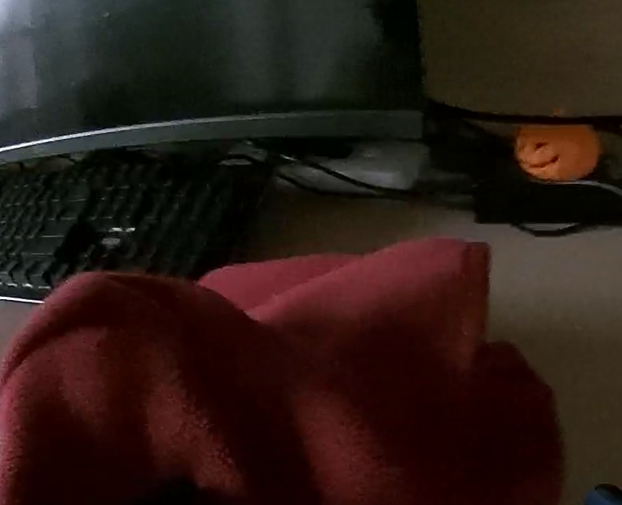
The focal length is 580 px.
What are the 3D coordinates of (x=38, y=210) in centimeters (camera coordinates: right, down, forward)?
(-20.1, -3.8, 39.9)

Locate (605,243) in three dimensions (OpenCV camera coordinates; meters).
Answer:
(0.179, -0.011, 0.327)

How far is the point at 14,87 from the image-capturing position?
40.6 centimetres

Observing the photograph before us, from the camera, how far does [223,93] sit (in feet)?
1.114

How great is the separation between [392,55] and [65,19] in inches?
9.20

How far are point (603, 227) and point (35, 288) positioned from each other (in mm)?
367

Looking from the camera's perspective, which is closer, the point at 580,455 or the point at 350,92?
the point at 580,455

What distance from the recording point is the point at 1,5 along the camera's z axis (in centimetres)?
37.7

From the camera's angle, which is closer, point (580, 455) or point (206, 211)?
point (580, 455)

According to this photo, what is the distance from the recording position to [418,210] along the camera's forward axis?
1.240ft

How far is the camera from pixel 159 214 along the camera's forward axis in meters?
0.356

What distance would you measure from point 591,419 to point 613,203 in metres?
0.163

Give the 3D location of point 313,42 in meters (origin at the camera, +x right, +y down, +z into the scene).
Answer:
(-0.001, -0.116, 0.306)

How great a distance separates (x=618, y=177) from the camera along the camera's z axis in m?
0.342

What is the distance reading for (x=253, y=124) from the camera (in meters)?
0.340

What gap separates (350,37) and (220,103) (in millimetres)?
90

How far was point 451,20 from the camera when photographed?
36.1 cm

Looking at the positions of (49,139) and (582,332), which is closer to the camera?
(582,332)

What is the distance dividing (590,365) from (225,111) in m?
0.248

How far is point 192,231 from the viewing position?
1.127ft

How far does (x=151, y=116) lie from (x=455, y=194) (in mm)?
206
